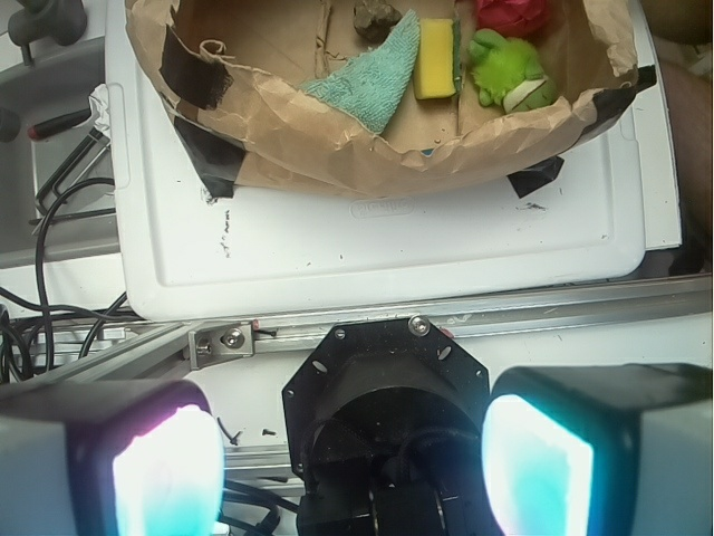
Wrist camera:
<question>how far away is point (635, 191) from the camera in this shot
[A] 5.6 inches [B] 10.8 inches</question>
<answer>[B]</answer>
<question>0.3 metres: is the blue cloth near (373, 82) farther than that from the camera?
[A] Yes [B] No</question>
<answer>[B]</answer>
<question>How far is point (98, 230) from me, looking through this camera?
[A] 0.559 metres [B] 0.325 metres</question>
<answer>[B]</answer>
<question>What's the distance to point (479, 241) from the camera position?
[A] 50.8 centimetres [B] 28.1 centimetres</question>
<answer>[B]</answer>
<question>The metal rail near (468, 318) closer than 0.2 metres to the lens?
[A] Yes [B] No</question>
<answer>[B]</answer>
